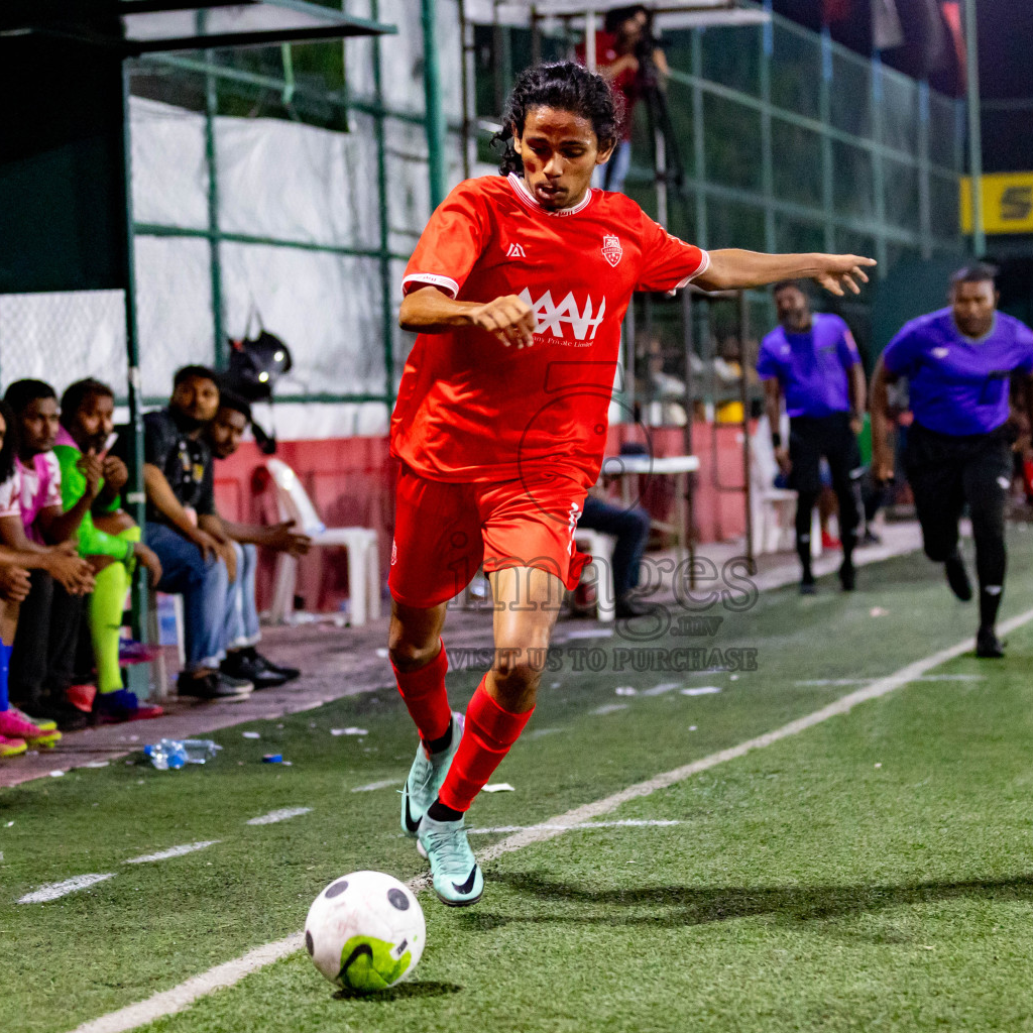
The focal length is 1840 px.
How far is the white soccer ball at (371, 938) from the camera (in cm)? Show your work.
Edges: (304, 930), (425, 930)
True size ≈ 26.4 cm
Apparent size = 425 - 304 = 121 px
Depth = focal length × true size / apparent size = 1840 × 26.4 / 121 = 401.5 cm
